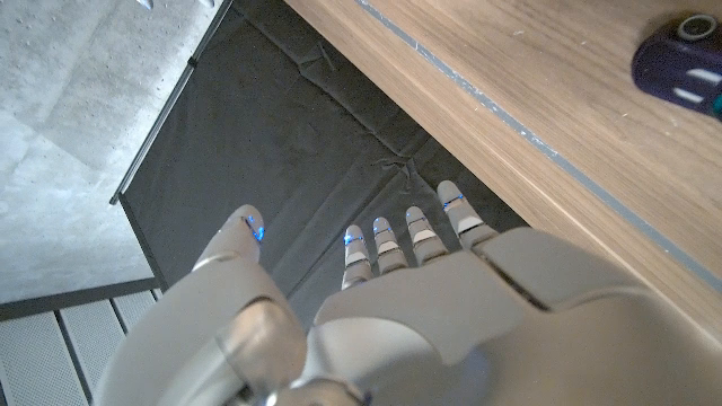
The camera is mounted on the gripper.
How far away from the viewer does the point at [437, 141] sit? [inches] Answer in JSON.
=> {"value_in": 22.8}
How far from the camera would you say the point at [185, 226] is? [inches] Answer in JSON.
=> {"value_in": 31.1}
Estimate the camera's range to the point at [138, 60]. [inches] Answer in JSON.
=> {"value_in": 31.2}
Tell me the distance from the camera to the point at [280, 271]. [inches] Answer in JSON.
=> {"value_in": 26.0}
